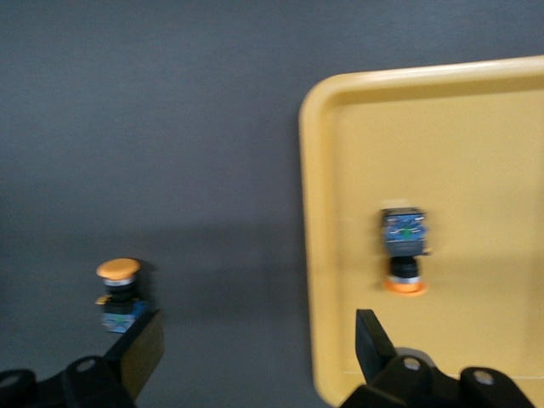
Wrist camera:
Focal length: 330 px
<question>How long would the yellow-capped button at [116, 269] be if I held it up to a ruler, in centimeters?</question>
<answer>Lengthwise, the yellow-capped button at [116, 269] comes in at around 4.3 centimeters.</answer>
<question>Determine whether the yellow tray or the yellow-capped button at [116, 269] is closer to the camera.</question>
<answer>The nearer to the camera, of the yellow tray and the yellow-capped button at [116, 269], is the yellow tray.</answer>
